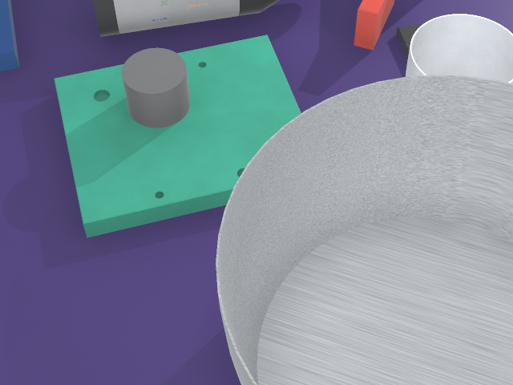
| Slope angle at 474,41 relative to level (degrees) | 88 |
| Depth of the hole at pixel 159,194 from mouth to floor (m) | 0.007 |
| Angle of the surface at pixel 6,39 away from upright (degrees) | 90 |
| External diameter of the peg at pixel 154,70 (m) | 0.044 |
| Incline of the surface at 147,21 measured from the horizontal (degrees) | 78 |
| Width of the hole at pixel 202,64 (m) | 0.006 |
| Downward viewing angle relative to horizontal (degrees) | 53 |
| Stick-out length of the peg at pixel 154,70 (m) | 0.034 |
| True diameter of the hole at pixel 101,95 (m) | 0.012 |
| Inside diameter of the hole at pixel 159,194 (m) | 0.006 |
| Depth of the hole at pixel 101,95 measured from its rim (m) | 0.004 |
